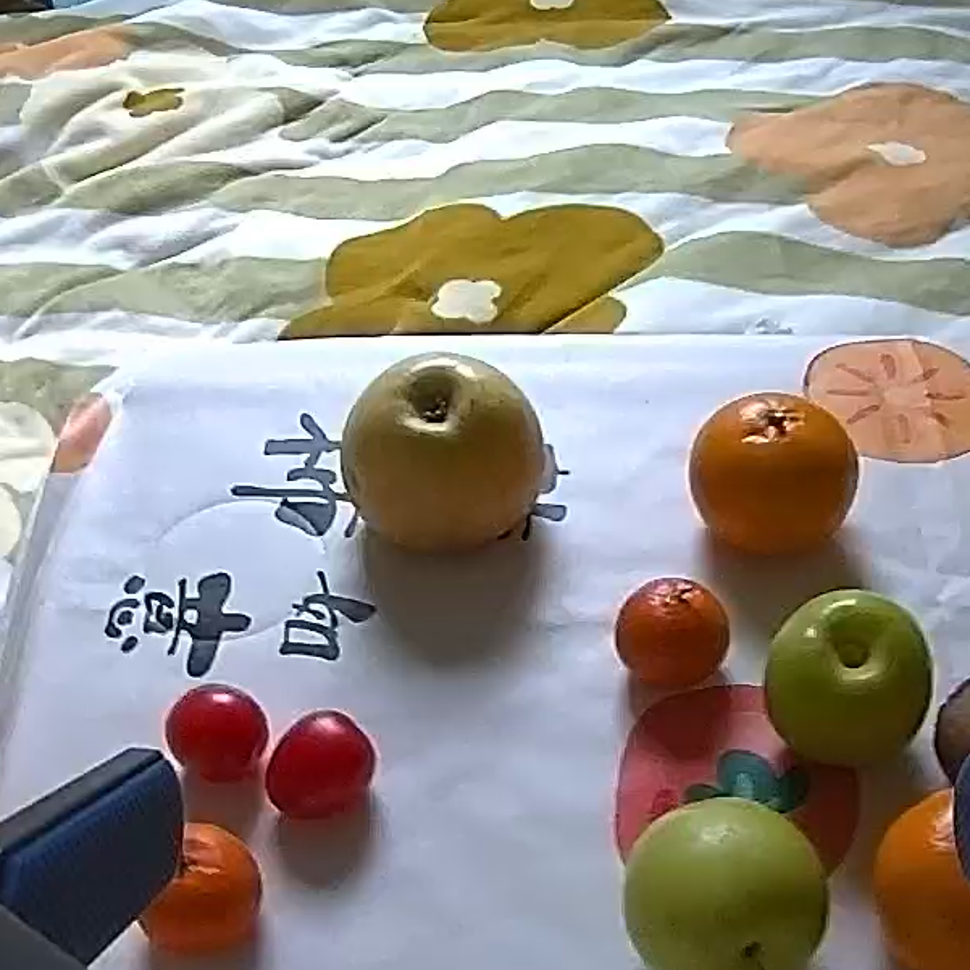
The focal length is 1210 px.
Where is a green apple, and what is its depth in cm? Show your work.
Pixel: (725, 898)
Edges: (623, 900), (828, 900)
Span in pixels = 828 - 623 = 205 px
True span ≈ 5.3 cm
Depth = focal length × true span / span in pixels = 1210 × 5.3 / 205 = 31.3 cm
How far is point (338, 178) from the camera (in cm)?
101.6
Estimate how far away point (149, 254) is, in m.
0.952
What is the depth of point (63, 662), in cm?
39.9
